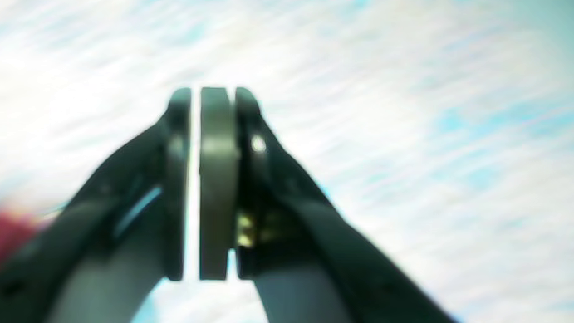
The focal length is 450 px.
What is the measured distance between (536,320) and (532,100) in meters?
0.295

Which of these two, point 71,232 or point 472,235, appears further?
point 472,235

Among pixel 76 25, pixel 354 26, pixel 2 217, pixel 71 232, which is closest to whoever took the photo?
pixel 71 232

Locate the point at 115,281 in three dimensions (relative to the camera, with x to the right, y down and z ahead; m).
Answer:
(-0.031, 0.022, 0.078)

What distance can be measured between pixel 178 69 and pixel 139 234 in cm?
38.9

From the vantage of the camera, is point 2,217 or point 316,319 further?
point 2,217

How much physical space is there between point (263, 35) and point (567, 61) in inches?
17.97

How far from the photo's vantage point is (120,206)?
77 millimetres

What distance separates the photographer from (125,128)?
1.281 feet

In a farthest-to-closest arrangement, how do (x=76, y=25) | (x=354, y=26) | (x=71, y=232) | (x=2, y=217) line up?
1. (x=354, y=26)
2. (x=76, y=25)
3. (x=2, y=217)
4. (x=71, y=232)

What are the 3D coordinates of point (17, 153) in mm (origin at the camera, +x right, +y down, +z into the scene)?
(-219, -6, 338)

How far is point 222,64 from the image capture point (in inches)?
18.78

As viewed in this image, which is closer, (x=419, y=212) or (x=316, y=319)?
(x=316, y=319)

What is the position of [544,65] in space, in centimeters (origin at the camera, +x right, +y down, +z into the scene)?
(34.8, -13.4, 68.1)

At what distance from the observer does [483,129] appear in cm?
57.3

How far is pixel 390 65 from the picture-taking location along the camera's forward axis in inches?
22.77

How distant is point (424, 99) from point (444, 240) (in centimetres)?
17.9

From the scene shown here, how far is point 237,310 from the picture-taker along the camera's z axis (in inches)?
13.76

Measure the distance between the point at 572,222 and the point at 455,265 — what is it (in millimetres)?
172

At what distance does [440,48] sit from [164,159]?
0.598 m

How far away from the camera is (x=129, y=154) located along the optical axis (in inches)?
3.58

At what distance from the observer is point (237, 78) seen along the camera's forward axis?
1.561 ft

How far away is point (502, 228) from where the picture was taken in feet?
1.656
